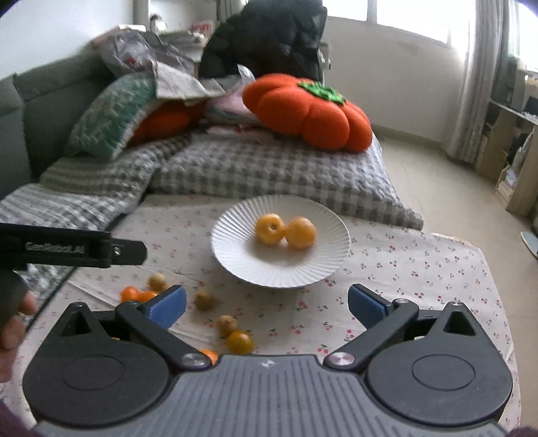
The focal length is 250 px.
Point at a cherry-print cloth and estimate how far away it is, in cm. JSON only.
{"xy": [428, 269], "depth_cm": 38.3}
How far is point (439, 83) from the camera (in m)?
1.591
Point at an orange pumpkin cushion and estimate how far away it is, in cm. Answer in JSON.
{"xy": [290, 105], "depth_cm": 52.3}
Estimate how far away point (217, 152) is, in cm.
57.0
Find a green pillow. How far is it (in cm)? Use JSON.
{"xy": [103, 131], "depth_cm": 51.5}
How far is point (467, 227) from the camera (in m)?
1.083
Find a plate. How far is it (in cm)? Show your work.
Pixel: (281, 266)
Endpoints: (211, 241), (349, 241)
Span in the image = 349 - 211 = 138 px
Actual span ≈ 21.3 cm
Depth = focal length * actual span / span in the image = 250 * 21.3 / 138 = 38.6 cm
